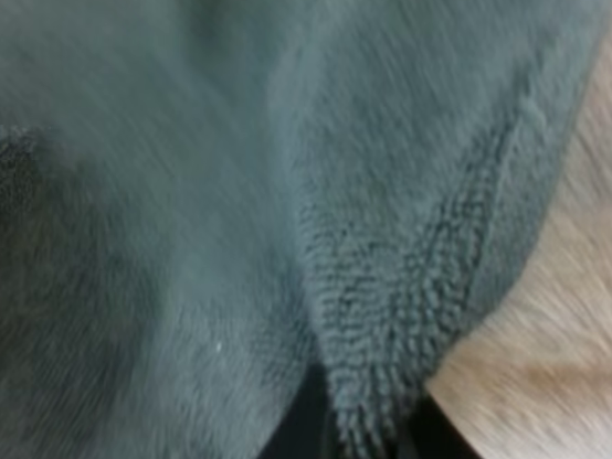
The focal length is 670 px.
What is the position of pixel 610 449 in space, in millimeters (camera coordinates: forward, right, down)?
(184, 84, 61)

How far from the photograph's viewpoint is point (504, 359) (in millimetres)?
195

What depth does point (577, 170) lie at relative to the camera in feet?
0.588

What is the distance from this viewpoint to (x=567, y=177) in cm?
18.1

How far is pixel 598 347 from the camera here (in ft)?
0.599

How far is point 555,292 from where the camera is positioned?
0.186 meters

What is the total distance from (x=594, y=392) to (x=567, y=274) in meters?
0.034

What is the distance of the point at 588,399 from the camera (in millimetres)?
185

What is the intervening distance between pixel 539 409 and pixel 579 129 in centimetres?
8.0

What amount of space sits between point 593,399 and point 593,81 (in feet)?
0.283

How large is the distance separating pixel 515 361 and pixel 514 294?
20 millimetres

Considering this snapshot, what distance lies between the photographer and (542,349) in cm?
19.0

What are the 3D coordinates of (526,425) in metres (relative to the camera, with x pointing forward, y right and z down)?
(0.195, 0.064, 0.057)

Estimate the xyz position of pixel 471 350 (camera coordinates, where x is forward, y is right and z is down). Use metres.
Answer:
(0.199, 0.049, 0.036)

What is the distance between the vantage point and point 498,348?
19.5cm

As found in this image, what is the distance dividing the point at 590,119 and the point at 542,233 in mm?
33

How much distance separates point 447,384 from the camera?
0.203 meters
